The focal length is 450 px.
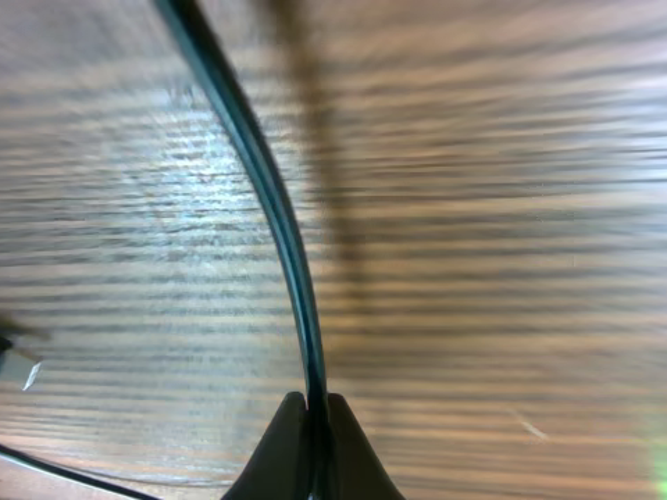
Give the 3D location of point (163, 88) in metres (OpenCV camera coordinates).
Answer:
(-0.019, -0.018, 0.048)

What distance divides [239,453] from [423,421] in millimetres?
65

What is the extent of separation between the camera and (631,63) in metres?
0.042

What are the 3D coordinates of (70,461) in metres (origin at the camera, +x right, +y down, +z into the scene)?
(-0.105, 0.084, 0.174)

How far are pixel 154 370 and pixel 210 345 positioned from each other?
22 mm

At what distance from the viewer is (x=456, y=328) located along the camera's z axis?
0.250ft

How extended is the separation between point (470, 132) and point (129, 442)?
0.483ft

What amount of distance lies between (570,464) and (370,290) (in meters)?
0.085

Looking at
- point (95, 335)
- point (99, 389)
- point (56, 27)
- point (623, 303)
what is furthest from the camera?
point (99, 389)

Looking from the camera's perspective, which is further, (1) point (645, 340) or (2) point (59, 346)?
(2) point (59, 346)

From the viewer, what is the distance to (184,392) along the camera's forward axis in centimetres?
11.0

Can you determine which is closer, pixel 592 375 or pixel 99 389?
pixel 592 375

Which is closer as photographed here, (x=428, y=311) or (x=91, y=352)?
(x=428, y=311)

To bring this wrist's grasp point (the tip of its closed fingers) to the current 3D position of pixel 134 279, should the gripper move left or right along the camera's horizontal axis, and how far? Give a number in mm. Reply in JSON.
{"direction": "left", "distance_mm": 31}

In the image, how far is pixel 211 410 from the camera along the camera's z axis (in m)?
0.116

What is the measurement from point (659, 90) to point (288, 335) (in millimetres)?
64

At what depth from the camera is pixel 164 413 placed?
0.399 ft

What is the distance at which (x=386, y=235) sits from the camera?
0.202ft

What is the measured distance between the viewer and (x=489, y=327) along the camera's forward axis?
0.075m

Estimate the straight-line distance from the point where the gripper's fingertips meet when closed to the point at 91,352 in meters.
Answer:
0.052

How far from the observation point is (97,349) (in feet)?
0.319

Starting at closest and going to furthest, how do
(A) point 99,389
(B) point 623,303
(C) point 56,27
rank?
(C) point 56,27
(B) point 623,303
(A) point 99,389

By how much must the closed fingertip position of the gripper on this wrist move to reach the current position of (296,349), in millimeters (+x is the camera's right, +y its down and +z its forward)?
(-3, -15, -7)

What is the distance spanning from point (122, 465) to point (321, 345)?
0.432 ft

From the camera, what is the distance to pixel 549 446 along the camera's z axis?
108mm

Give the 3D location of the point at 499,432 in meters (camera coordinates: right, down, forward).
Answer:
(0.038, 0.042, 0.106)

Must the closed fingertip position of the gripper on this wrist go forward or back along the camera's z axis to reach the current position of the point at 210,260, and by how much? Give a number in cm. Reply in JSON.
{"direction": "back", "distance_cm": 2.5}
